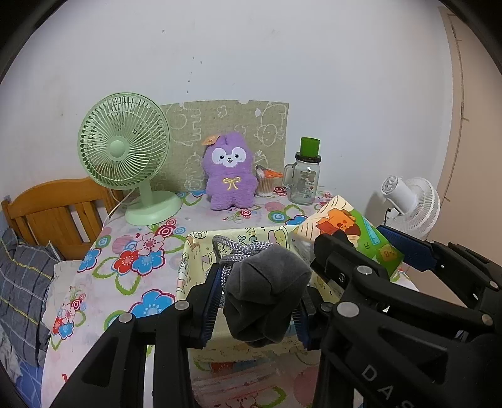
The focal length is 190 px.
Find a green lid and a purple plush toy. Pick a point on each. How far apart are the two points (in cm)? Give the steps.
Green lid: pixel (309, 145), depth ≈ 46.2 cm
Purple plush toy: pixel (227, 162), depth ≈ 48.1 cm
Offset in the image plane ≈ 21.7 cm
Depth offset = 48.1 − 46.2 = 1.9 cm
Total distance = √(offset in the image plane² + depth offset²) = √(21.7² + 1.9²) = 21.8 cm
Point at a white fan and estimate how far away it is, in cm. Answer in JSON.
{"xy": [413, 199], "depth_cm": 56.5}
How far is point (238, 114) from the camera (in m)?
0.51
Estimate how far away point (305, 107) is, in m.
0.52
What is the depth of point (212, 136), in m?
0.52
